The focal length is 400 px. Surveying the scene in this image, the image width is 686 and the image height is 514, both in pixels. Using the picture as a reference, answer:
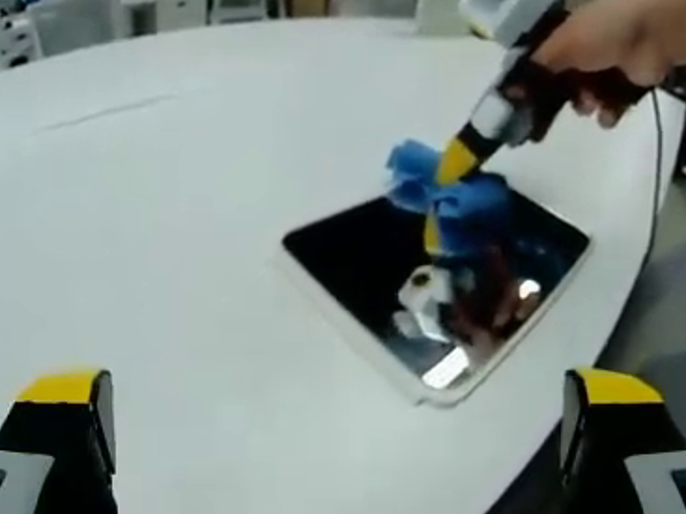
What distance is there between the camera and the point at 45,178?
12.61 inches

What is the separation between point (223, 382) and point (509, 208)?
25.9 cm

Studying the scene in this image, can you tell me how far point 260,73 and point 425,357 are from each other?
576 mm

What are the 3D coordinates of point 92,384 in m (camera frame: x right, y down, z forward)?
(-0.065, 0.036, 0.086)

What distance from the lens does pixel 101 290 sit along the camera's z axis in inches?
9.04

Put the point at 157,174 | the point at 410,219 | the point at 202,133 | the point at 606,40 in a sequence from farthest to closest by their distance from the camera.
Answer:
the point at 202,133 > the point at 157,174 > the point at 410,219 > the point at 606,40

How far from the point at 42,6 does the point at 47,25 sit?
10.0 cm

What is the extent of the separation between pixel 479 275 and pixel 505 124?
110 mm

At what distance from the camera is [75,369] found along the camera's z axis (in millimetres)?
183

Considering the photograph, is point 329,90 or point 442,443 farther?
point 329,90

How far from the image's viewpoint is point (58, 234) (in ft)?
0.86

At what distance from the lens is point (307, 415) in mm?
188

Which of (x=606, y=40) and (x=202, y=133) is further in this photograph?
(x=202, y=133)

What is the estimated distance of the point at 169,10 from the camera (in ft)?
7.62

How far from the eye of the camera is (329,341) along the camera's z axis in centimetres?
22.5

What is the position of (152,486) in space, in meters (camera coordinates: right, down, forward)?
(-0.084, 0.110, 0.145)

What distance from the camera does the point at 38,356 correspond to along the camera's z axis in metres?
0.18

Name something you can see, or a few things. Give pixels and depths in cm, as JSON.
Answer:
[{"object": "table", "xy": [83, 228], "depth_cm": 27.2}]
